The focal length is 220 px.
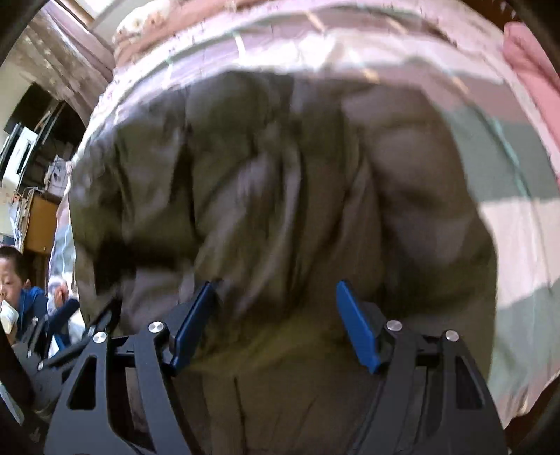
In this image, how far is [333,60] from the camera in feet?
0.899

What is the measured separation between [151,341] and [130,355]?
0.038 ft

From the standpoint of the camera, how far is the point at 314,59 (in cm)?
28.6

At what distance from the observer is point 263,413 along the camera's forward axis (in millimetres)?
166

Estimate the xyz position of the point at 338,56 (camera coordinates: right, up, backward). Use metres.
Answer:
(0.107, 0.301, -0.275)

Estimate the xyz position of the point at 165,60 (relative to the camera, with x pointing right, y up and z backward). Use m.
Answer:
(-0.369, 0.563, -0.476)

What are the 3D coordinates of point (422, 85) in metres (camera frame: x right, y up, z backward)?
(0.224, 0.223, -0.219)

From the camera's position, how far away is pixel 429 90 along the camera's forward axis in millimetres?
214

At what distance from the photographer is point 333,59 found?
0.903ft

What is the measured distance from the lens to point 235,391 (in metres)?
0.182

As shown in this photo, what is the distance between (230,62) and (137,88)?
38.8cm

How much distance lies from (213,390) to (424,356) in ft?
0.750

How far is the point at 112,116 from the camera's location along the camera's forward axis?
487mm

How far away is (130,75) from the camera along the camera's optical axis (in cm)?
57.9

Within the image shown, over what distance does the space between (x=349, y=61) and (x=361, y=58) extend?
2.7cm

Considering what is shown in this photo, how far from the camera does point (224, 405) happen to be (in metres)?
0.178
